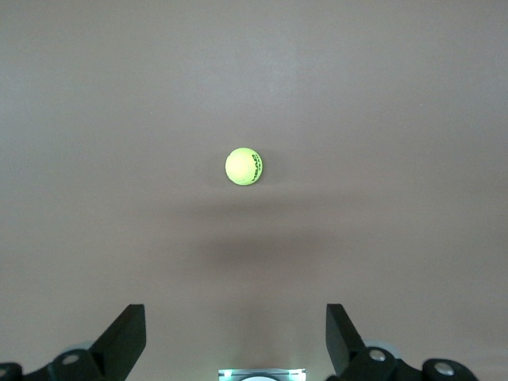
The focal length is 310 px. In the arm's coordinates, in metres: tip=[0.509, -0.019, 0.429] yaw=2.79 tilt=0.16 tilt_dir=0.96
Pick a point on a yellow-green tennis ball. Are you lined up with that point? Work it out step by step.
Yellow-green tennis ball: pixel (244, 164)
Going straight down, the gripper lands at: (259, 175)
Error right in the image ~ -0.025 m
Error up in the image ~ 0.023 m
Image right, in the arm's axes = (cos(yaw), sin(yaw)) = (cos(2.79), sin(2.79)) = (-0.939, 0.344)
Image up, in the arm's axes = (-sin(yaw), cos(yaw)) = (-0.344, -0.939)
Move = error right * image right + error up * image up = -0.025 * (-0.939, 0.344) + 0.023 * (-0.344, -0.939) = (0.016, -0.030) m
New position = tip + move = (0.509, -0.019) + (0.016, -0.030) = (0.525, -0.049) m
Distance to move = sqrt(0.016**2 + (-0.030)**2) = 0.034 m
Lined up (within 0.02 m)? 0.034 >= 0.02, so no
